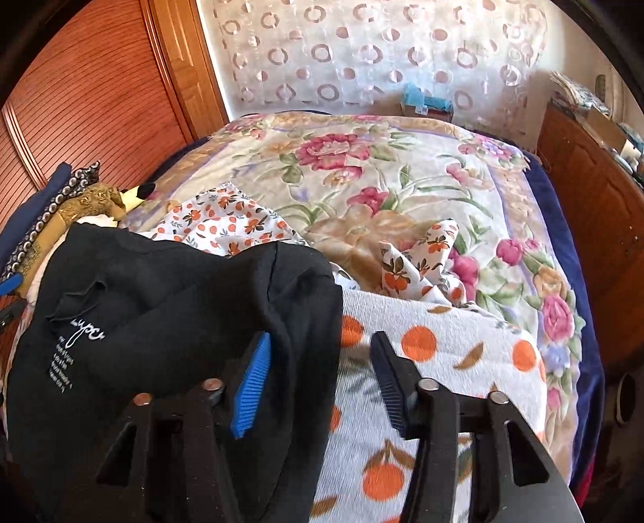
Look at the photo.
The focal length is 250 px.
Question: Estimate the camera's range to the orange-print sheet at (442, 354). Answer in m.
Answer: ~0.123 m

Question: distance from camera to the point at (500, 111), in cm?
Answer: ~102.7 cm

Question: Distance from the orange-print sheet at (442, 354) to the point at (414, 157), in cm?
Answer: ~68.0 cm

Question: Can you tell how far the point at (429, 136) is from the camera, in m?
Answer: ~0.733 m

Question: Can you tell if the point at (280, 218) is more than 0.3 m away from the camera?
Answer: yes

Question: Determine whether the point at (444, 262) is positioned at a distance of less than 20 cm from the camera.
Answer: no

